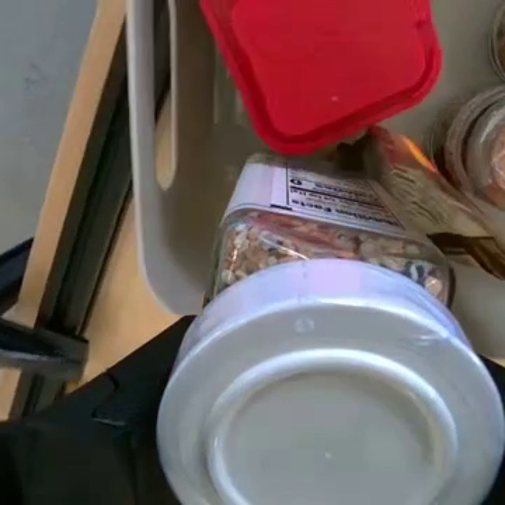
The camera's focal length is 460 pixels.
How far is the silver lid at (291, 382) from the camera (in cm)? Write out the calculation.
True size ≈ 4.1 cm
Edge pixels: (170, 382), (491, 382)
Size in pixels = 491 - 170 = 321 px
Distance from the camera = focal length · true size / size in pixels = 460 · 4.1 / 321 = 5.9 cm
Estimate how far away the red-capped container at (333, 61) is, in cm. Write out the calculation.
True size ≈ 4.8 cm
Edge pixels: (233, 77), (436, 77)
Size in pixels = 436 - 233 = 203 px
Distance from the camera = focal length · true size / size in pixels = 460 · 4.8 / 203 = 10.9 cm
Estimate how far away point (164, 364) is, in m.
0.078
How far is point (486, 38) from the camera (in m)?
0.172
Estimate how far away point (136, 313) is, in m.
0.228
